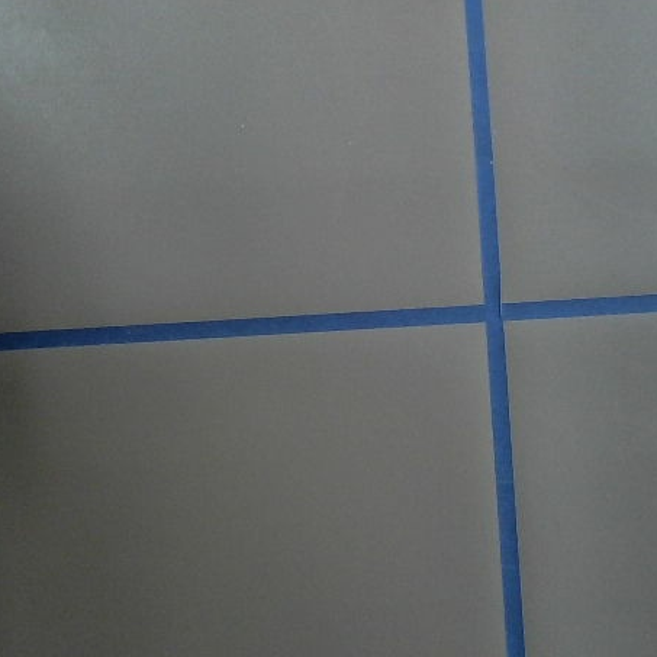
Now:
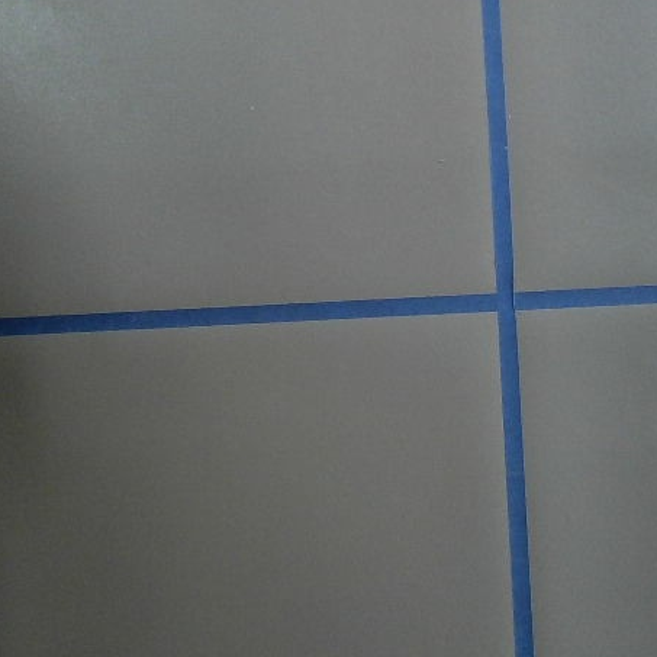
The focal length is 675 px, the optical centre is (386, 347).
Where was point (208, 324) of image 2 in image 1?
[200, 337]
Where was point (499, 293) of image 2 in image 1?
[487, 305]
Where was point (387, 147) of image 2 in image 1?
[376, 162]
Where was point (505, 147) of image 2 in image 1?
[491, 161]
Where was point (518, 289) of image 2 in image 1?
[506, 300]
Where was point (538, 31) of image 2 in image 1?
[522, 48]
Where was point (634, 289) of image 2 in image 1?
[619, 299]
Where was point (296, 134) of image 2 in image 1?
[286, 150]
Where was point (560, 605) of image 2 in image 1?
[551, 612]
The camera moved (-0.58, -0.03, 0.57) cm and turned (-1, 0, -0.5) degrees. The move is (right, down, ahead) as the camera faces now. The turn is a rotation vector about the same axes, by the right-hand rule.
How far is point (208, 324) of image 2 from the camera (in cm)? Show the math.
Same point in image 1: (200, 337)
Lens distortion: small
Without the rotation = (200, 337) rotated by (1, 0, 0.5) degrees = (200, 324)
Shift in x = 200 - 208 = -8 px, too small to triangulate
Estimated depth: about 36.7 cm
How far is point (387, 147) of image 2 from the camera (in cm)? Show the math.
Same point in image 1: (376, 162)
Lens distortion: small
Without the rotation = (376, 162) rotated by (1, 0, 0.5) degrees = (378, 149)
Shift in x = 378 - 387 = -9 px, too small to triangulate
Estimated depth: about 36.7 cm
